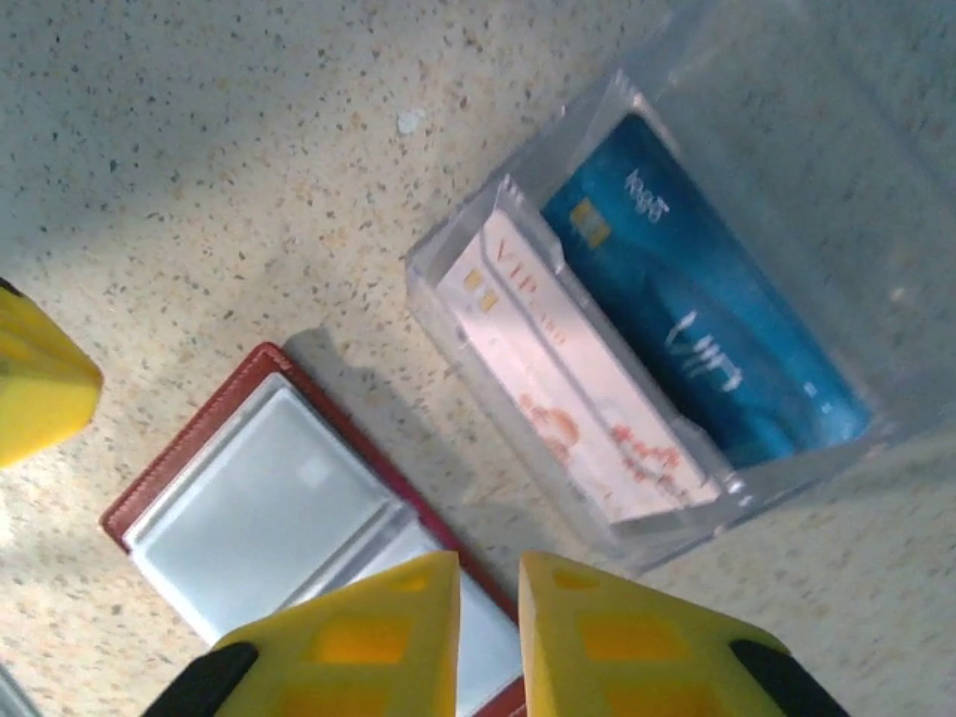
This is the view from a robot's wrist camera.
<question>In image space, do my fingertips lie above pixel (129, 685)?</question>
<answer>Yes.</answer>
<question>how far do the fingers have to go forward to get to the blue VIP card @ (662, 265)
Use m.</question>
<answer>I'd say 0.067m.</answer>
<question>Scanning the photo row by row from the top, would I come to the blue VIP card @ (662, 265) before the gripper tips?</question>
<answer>Yes.</answer>
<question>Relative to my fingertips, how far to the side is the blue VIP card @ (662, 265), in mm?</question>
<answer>Probably 42mm right.</answer>
